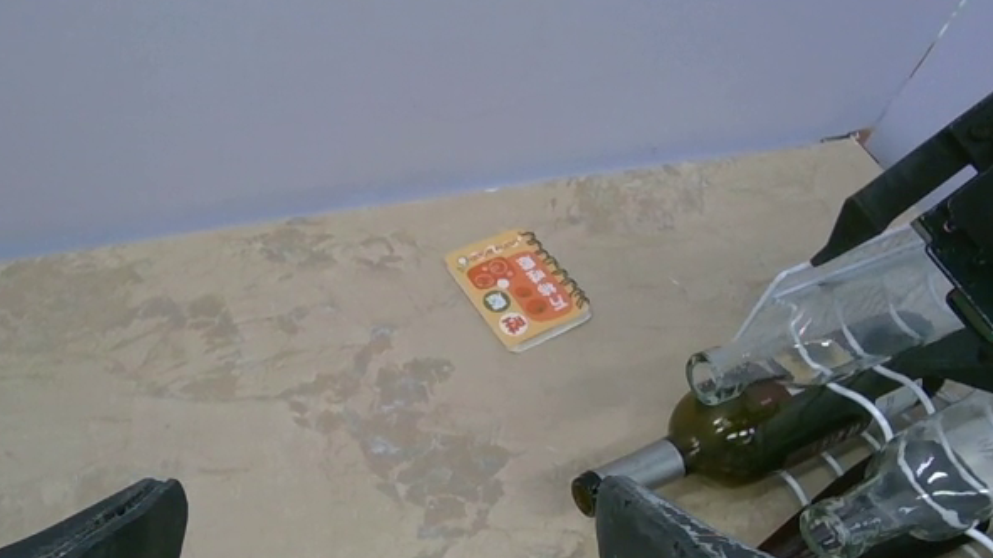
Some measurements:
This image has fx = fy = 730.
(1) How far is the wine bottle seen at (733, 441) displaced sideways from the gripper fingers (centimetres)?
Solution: 20.4 centimetres to the right
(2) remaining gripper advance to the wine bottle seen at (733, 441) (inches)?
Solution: Approximately 7.7 inches
